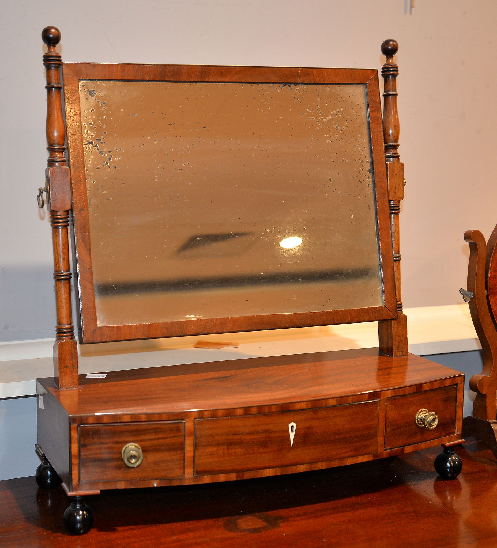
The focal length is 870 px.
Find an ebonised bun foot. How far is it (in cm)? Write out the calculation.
Position in the image: (78, 517)
Endpoints: (78, 496), (78, 534)
Span in the image = 534 - 496 = 38 px
Physical span ≈ 4.7 cm
Depth = focal length · physical span / span in the image = 870 · 4.7 / 38 = 107.6 cm
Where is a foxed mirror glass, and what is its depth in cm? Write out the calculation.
Position in the image: (226, 202)
Endpoints: (72, 177), (385, 216)
Span in the image = √((385 - 72)² + (216 - 177)²) = 315 px
Physical span ≈ 43.2 cm
Depth = focal length · physical span / span in the image = 870 · 43.2 / 315 = 119.3 cm
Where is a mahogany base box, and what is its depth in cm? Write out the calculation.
Position in the image: (244, 417)
Endpoints: (40, 437), (461, 397)
Span in the image = √((461 - 40)² + (437 - 397)²) = 423 px
Physical span ≈ 54.1 cm
Depth = focal length · physical span / span in the image = 870 · 54.1 / 423 = 111.3 cm
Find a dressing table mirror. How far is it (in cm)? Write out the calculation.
Position in the image: (229, 265)
Endpoints: (194, 69), (259, 475)
Span in the image = √((259 - 194)² + (475 - 69)²) = 411 px
Physical span ≈ 55.5 cm
Depth = focal length · physical span / span in the image = 870 · 55.5 / 411 = 117.5 cm
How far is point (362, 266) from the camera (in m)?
1.246
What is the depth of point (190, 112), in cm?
117.4
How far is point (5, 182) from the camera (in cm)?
135.5
